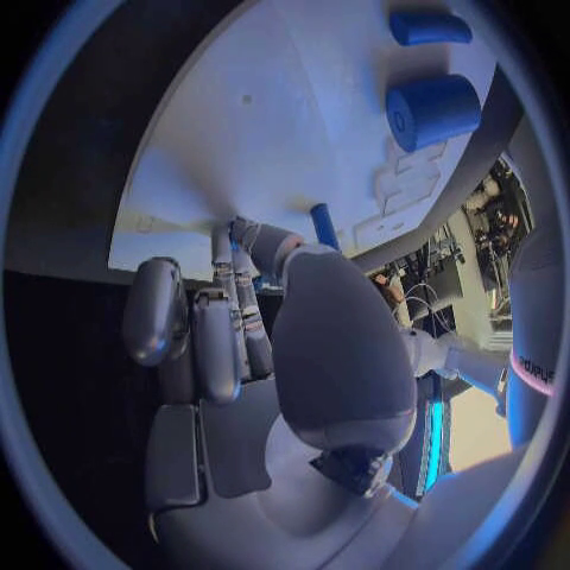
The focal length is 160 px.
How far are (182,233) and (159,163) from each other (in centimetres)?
6.9

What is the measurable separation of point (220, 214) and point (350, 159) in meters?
0.111

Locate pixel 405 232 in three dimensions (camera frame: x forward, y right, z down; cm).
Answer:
(28.9, 28.2, -9.3)

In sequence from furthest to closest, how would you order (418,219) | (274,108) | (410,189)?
(418,219)
(410,189)
(274,108)

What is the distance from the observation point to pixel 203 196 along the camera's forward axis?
10.1cm

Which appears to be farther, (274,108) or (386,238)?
(386,238)

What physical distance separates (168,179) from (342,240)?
0.759ft

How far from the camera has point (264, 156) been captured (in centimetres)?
8.8

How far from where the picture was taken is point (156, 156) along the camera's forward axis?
0.061 meters

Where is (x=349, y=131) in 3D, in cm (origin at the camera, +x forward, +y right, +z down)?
(8.1, 4.5, -8.0)

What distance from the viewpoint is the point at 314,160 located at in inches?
3.92

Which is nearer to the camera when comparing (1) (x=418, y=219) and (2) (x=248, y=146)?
(2) (x=248, y=146)

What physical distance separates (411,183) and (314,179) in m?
0.102

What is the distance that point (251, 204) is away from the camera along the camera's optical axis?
125 millimetres

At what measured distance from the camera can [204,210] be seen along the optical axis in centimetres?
11.4

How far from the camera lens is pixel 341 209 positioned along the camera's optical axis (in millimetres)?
162

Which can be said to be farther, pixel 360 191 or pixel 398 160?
pixel 360 191

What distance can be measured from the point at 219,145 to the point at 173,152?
2.6 centimetres

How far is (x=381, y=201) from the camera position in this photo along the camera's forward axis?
0.451ft

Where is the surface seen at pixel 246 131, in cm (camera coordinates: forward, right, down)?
(7.1, -1.8, -6.6)

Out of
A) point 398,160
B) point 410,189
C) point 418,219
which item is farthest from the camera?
point 418,219

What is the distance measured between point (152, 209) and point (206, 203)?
0.042 m

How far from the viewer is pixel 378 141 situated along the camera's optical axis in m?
0.089
